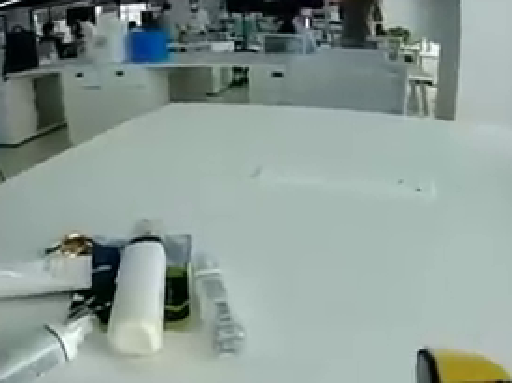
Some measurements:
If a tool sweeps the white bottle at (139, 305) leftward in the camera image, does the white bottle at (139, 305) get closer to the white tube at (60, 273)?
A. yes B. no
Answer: A. yes
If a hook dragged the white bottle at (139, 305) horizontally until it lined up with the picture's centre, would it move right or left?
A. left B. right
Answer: B. right
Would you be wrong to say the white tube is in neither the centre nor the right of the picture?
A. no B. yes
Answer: A. no
